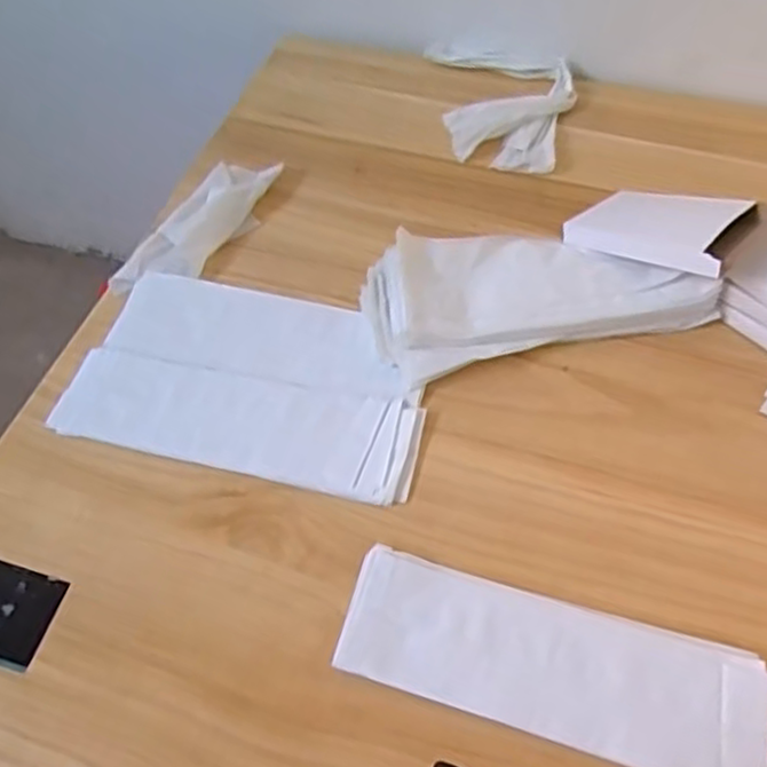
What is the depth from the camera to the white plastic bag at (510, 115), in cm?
79.2
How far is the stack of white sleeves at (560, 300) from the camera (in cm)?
62.6
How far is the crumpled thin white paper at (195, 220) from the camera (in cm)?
69.5
